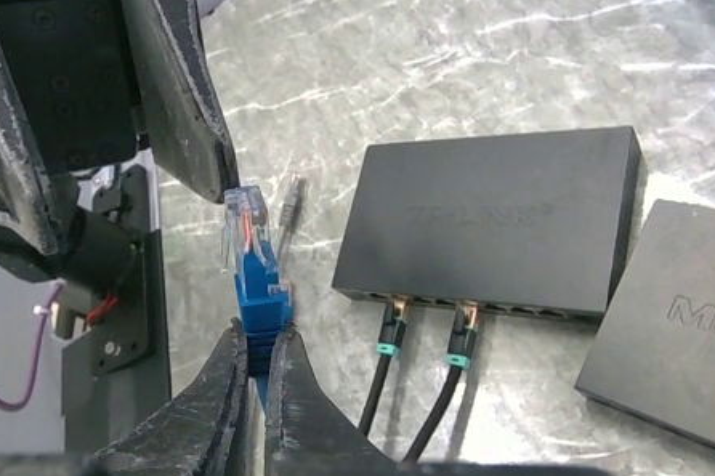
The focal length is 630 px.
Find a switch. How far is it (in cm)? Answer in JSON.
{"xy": [491, 226], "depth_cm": 34.1}
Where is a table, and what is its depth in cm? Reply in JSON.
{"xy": [481, 28], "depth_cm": 42.6}
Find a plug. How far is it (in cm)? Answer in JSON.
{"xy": [254, 262], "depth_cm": 13.0}
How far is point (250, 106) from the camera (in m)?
0.547
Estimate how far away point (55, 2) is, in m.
0.176
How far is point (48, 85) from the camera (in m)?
0.181
